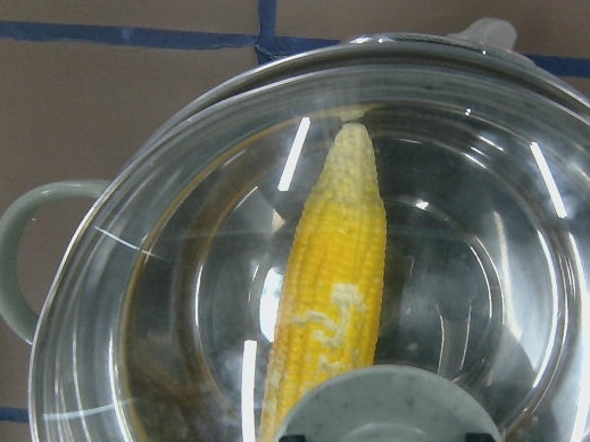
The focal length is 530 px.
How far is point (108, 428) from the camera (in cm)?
20.5
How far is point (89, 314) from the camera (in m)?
0.191
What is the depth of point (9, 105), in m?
0.301
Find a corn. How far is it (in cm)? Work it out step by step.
Pixel: (326, 326)
Edges: (281, 296), (379, 314)
Apparent size = √((379 - 281)² + (314 - 296)²) = 100 px
True size ≈ 4.5 cm
Distance from the camera = focal length × true size / apparent size = 530 × 4.5 / 100 = 23.9 cm
